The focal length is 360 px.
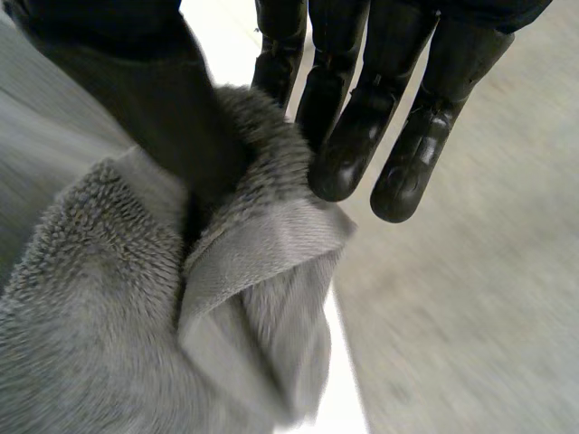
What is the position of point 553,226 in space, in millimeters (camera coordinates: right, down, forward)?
(419, 20, 554)

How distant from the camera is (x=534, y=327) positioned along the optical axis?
536mm

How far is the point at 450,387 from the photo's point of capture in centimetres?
57.0

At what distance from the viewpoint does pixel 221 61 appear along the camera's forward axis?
23.28 inches

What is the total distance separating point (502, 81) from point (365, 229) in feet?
1.19

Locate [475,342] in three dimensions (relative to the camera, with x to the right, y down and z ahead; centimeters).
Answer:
(30.4, 20.6, 56.8)

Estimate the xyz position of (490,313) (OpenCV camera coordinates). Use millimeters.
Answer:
(328, 159, 568)

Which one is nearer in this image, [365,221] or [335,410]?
[335,410]

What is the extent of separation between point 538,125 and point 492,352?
1.259ft

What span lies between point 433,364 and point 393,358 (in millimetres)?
65

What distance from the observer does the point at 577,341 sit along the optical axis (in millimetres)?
509

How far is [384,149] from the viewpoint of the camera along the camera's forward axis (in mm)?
715

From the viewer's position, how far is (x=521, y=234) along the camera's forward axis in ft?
1.88

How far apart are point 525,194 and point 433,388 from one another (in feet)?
1.16

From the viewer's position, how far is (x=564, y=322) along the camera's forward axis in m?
0.52

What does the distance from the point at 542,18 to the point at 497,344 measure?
57.4cm

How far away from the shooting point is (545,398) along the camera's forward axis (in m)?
0.51

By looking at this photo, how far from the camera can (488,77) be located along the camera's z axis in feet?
2.15

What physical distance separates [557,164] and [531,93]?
136 millimetres
